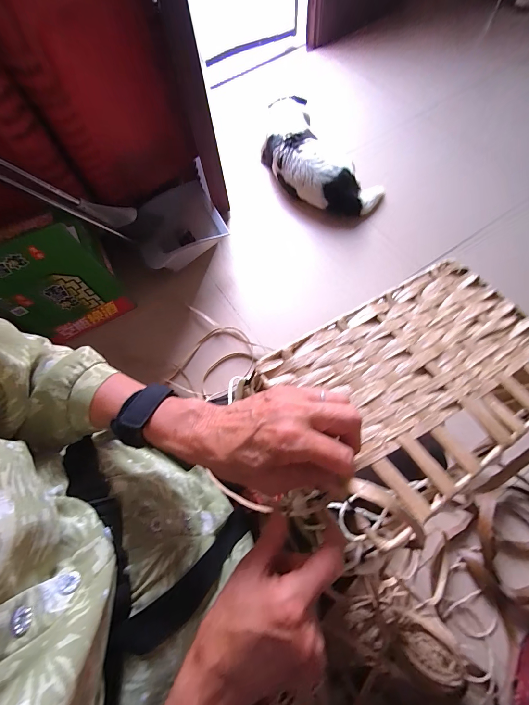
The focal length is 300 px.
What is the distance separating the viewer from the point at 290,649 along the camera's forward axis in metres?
0.19

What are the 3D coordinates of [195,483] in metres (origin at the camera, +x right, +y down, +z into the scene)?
(-0.087, 0.163, 0.370)

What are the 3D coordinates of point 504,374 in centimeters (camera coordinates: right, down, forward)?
(23.9, 2.2, 29.6)

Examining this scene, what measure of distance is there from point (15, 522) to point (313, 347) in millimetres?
255

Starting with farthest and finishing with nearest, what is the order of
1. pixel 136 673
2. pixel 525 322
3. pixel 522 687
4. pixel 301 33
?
pixel 301 33 > pixel 522 687 > pixel 525 322 > pixel 136 673

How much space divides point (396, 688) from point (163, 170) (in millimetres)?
1632

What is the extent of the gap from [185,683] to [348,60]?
213.3cm

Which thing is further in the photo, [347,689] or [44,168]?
[44,168]

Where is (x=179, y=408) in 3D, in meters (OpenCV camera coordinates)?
(-0.072, 0.047, 0.252)

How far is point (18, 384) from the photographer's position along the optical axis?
0.24 metres

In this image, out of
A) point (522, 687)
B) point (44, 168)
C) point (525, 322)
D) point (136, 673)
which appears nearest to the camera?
point (136, 673)

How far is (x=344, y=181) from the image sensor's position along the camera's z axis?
1.06 metres

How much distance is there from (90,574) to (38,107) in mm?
1107

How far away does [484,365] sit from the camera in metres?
0.30

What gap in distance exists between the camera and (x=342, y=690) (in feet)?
2.01

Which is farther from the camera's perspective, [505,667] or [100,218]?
[100,218]

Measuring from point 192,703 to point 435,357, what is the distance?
32.8cm

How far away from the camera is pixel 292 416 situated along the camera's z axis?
0.21 m

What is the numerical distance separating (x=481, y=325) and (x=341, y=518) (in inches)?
10.51

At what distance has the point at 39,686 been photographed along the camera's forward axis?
0.498ft

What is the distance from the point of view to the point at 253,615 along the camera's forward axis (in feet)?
0.65

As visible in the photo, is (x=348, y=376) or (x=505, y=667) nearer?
(x=348, y=376)

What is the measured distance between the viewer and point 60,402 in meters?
0.26
